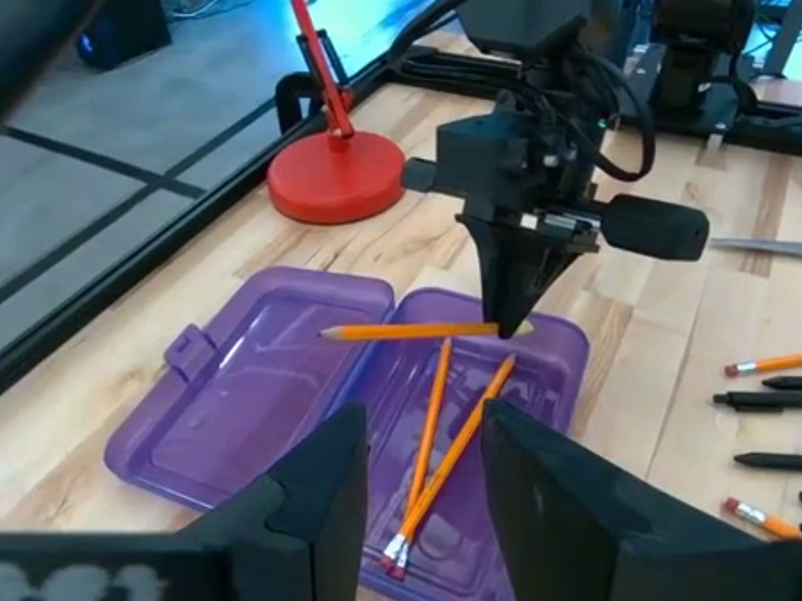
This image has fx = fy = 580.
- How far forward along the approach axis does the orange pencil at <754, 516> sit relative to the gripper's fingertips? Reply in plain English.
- 0.181 m from the fingertips.
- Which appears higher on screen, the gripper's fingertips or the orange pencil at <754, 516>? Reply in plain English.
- In the image, the gripper's fingertips appear higher than the orange pencil at <754, 516>.
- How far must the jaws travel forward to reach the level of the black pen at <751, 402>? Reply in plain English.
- Roughly 0.251 m.
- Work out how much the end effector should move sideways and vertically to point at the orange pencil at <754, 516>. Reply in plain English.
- Jog 0.210 m to the right and 0.163 m down.
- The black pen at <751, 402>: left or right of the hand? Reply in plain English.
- Right!
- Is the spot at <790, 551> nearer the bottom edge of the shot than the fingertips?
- Yes.
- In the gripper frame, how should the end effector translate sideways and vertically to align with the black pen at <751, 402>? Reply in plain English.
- In the gripper's frame, pointing the fingers straight at the black pen at <751, 402> calls for a shift of 0.242 m to the right and 0.125 m down.
